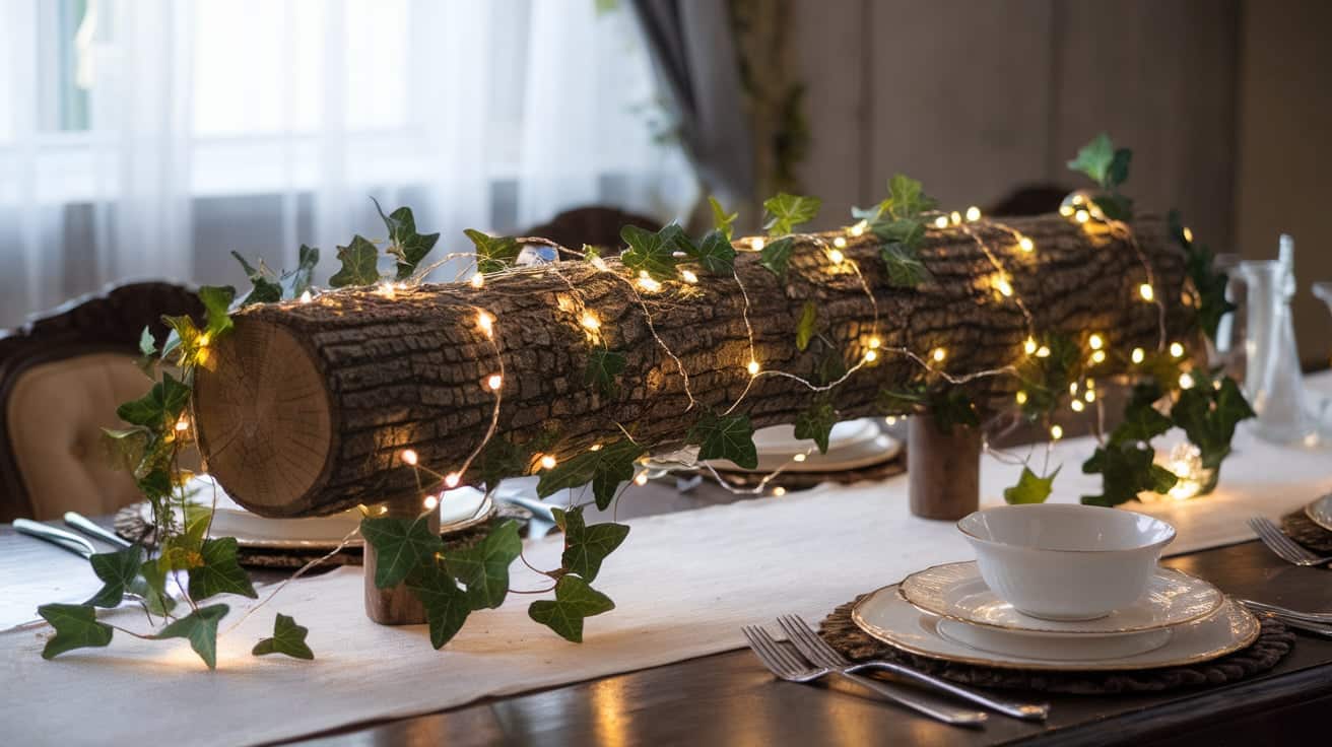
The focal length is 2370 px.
The camera is separated from the silver fork near (844,664) by 5.4 ft.
Relative to the camera, the wooden log near (435,355) sits at a depth of 5.6 ft.
For the silver fork near (844,664) versus the woven rattan placemat near (1071,681), the larger object is the woven rattan placemat.
